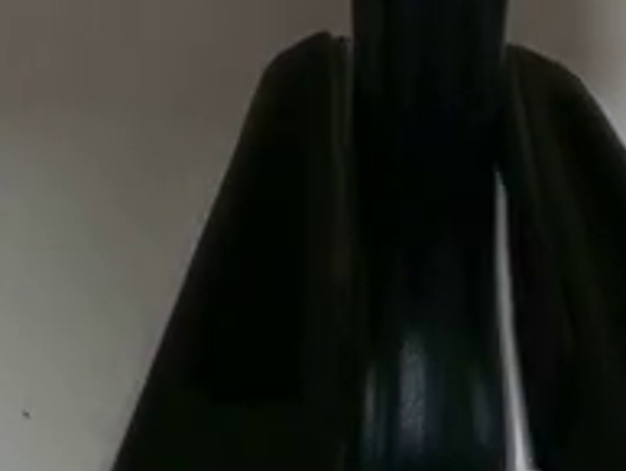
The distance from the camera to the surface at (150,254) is 17.2 cm.
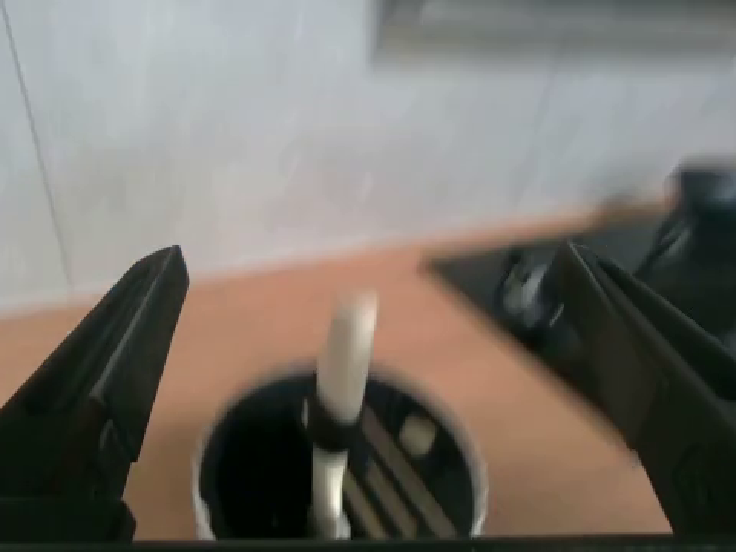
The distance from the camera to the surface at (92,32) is 50.8 cm.
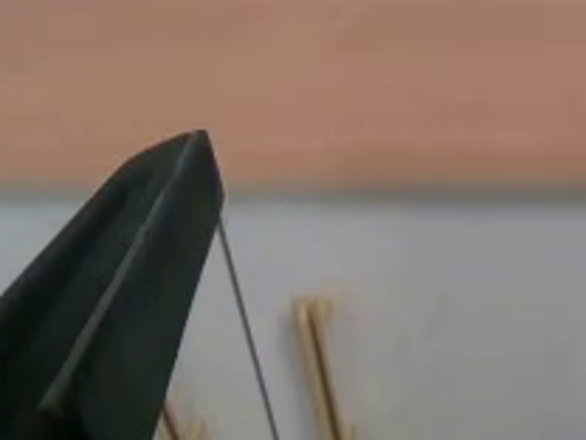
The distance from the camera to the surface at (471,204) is 36.1 cm.
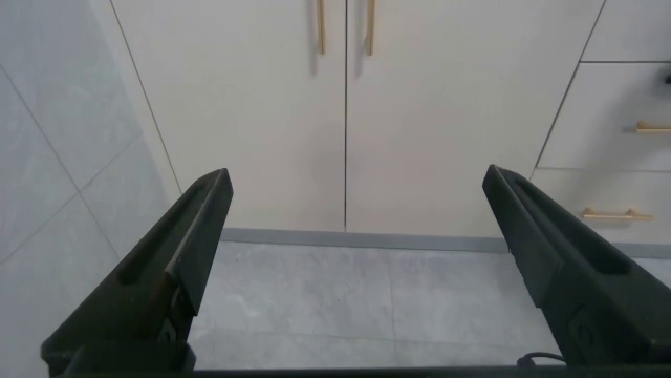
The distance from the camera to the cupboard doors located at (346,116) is 69.4 cm.
